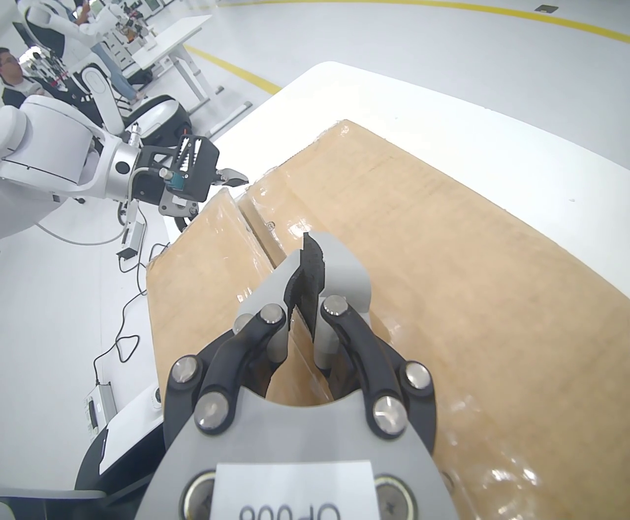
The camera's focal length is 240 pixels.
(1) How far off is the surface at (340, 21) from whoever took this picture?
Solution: 2.03 meters
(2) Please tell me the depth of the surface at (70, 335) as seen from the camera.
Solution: 1.41 meters
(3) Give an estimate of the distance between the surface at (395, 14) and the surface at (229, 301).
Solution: 2.69 meters
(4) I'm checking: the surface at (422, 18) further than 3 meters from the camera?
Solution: nope
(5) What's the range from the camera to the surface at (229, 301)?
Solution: 0.15 meters
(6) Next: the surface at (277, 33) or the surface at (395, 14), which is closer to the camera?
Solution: the surface at (395, 14)
